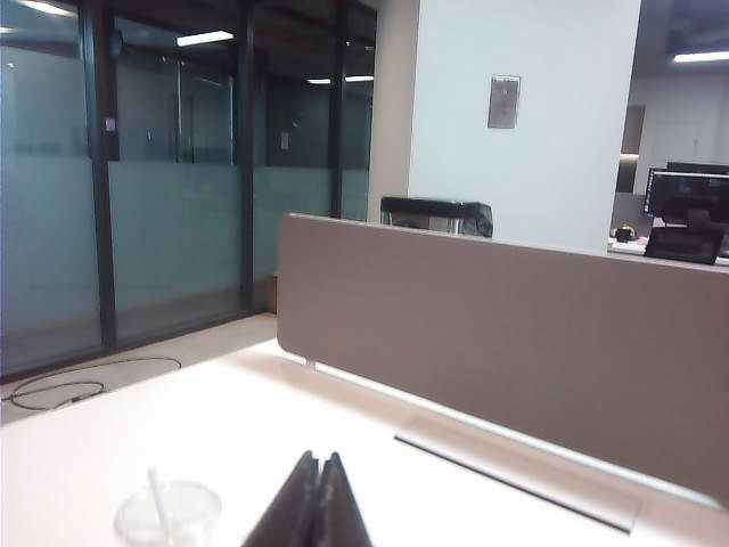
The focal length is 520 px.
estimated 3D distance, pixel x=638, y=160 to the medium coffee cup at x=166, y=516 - 5.07 m
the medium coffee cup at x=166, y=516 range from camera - 0.49 m
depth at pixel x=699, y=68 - 4.31 m
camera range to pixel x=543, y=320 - 0.83 m
